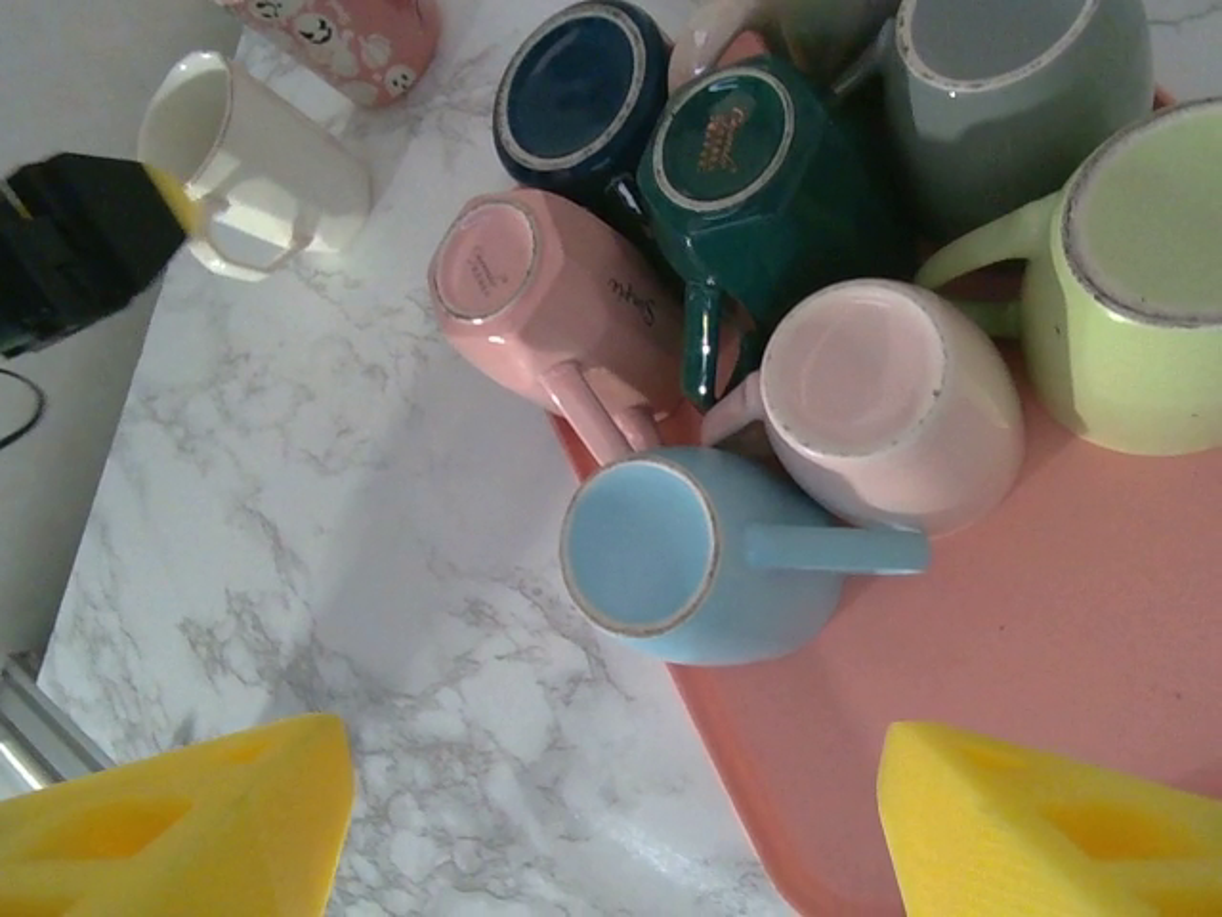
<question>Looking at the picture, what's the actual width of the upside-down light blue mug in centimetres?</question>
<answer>6.6</answer>
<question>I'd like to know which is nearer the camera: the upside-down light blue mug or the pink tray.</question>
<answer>upside-down light blue mug</answer>
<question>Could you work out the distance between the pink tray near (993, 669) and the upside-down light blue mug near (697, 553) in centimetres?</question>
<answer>13.1</answer>
